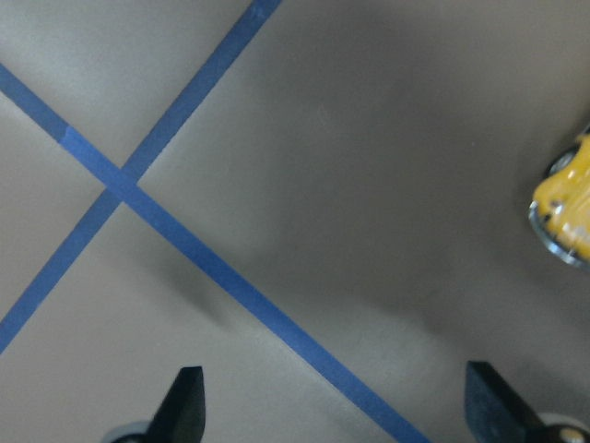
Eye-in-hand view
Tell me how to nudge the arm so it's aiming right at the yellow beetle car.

87 mm to the right, 63 mm up

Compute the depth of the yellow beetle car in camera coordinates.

161 mm

